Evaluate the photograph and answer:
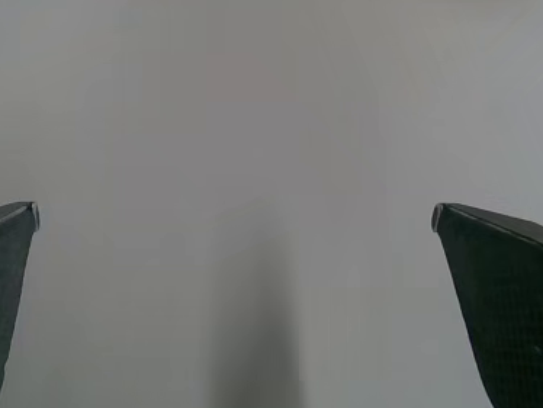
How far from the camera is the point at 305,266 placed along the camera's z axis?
157mm

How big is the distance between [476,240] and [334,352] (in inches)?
2.51

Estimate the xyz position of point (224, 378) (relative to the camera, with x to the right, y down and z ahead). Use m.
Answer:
(-0.011, 0.041, 0.136)

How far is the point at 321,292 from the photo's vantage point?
15.5 centimetres

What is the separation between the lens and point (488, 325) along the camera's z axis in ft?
0.297

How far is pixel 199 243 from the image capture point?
0.150m

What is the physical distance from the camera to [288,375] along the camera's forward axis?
142 mm

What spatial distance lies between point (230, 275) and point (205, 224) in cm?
1.5

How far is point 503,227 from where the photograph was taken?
88 millimetres

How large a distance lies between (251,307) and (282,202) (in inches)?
1.29

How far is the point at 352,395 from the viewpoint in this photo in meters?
0.144

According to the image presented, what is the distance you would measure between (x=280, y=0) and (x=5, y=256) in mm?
156

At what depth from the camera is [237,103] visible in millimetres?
179

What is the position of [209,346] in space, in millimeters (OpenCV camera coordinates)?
(-15, 34, 138)

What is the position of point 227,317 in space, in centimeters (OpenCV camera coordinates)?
(-1.1, 2.8, 14.3)

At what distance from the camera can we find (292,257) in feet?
0.516

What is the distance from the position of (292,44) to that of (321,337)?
103mm
